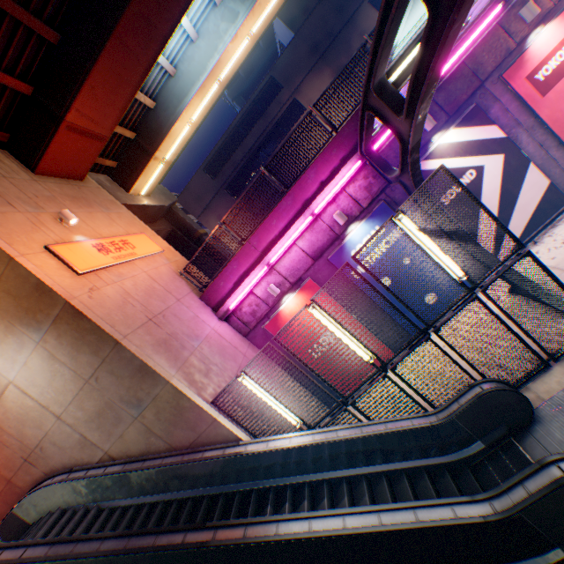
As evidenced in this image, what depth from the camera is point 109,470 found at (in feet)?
23.8

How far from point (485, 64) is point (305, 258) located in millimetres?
7727

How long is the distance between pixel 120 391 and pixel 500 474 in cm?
850

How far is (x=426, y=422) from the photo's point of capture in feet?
19.7

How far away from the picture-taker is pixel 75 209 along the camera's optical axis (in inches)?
378

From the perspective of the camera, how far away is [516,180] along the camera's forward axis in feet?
28.8

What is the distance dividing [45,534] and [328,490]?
6989 mm

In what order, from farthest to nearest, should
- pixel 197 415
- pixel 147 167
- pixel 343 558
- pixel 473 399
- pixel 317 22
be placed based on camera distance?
pixel 317 22 → pixel 147 167 → pixel 197 415 → pixel 473 399 → pixel 343 558

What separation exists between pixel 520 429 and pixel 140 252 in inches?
460

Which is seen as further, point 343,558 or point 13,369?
point 13,369

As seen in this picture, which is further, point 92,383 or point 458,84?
point 458,84

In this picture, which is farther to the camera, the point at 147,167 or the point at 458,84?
the point at 147,167

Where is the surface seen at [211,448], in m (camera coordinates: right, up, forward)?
(-1.73, -4.10, 6.96)

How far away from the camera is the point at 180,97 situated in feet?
44.3

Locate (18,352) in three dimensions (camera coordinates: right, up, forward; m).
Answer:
(-6.56, -1.77, 7.04)

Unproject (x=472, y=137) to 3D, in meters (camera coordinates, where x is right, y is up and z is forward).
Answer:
(5.83, 4.40, 8.62)

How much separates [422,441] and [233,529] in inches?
162

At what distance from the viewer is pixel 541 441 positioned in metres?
5.35

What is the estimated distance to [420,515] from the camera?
435cm

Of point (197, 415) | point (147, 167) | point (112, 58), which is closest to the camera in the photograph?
point (197, 415)

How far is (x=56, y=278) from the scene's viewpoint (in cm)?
680

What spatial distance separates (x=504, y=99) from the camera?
843 centimetres

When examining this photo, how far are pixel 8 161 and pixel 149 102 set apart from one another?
22.0ft
